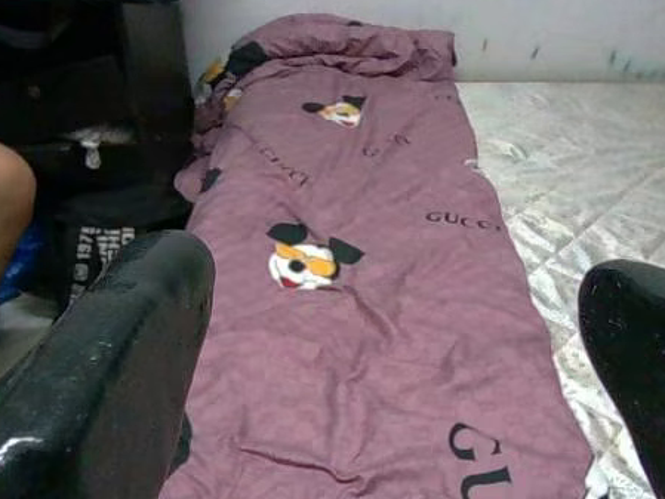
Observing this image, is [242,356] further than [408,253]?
No

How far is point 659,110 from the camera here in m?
1.183

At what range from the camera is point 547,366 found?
56.0cm

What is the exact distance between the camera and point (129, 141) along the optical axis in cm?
104.3

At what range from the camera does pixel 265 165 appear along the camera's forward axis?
0.908 metres

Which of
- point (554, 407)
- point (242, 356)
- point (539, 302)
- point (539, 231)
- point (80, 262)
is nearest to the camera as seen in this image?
point (554, 407)

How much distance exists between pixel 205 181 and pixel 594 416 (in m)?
0.639

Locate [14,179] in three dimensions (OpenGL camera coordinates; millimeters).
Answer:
(-414, 91, -795)

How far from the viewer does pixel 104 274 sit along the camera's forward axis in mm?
84

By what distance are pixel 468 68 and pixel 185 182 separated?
2.213 ft

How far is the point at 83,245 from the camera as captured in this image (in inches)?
39.79

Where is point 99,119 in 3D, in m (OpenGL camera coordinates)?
(-0.387, 0.218, -1.009)

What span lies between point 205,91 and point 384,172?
0.554m

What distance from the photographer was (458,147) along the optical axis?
94.7 centimetres

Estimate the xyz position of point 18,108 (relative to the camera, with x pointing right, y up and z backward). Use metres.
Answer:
(-0.503, 0.227, -0.975)

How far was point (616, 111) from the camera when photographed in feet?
3.849

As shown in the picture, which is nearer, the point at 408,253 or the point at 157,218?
the point at 408,253

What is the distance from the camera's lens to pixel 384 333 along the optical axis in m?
0.605

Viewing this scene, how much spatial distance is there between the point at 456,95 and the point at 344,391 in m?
0.788

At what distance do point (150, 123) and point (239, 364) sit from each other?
2.057 ft

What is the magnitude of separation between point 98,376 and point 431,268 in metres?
0.649

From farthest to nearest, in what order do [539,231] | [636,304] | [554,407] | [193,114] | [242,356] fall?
[193,114]
[539,231]
[242,356]
[554,407]
[636,304]

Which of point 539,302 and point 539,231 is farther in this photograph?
point 539,231
